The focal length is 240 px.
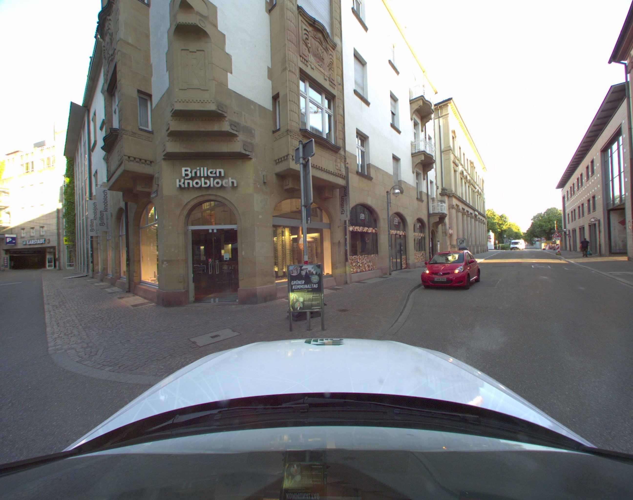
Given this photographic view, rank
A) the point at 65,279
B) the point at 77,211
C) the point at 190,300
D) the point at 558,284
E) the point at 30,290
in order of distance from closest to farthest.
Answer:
the point at 190,300, the point at 558,284, the point at 30,290, the point at 65,279, the point at 77,211

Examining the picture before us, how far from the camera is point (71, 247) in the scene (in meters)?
26.0

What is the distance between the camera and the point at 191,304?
6.87 metres

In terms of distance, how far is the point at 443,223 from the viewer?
2559 centimetres

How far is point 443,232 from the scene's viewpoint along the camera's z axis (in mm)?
25827

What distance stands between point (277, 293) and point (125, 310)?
13.6ft

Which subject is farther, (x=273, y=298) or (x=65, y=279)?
(x=65, y=279)

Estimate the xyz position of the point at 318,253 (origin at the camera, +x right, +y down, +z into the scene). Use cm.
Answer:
(-13, 22, 1097)

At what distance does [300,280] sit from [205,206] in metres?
5.58

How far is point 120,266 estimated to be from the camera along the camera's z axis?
11.9 meters

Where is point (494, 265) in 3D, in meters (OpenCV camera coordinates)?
(13.52, 1.27, 18.44)

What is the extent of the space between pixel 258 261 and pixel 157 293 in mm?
3150

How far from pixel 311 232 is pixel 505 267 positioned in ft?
45.9

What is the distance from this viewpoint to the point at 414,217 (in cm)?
1700

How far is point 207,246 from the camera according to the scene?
76.2 feet

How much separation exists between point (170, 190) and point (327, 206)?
5.35 metres

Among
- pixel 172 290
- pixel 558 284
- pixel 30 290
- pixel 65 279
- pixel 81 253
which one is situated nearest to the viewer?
pixel 172 290

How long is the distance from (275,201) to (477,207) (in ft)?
143

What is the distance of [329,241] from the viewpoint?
10.1m

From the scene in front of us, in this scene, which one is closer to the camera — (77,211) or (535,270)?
(535,270)

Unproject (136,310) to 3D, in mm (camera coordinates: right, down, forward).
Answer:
(-5038, 1663, 6478)

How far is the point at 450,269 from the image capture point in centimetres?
869
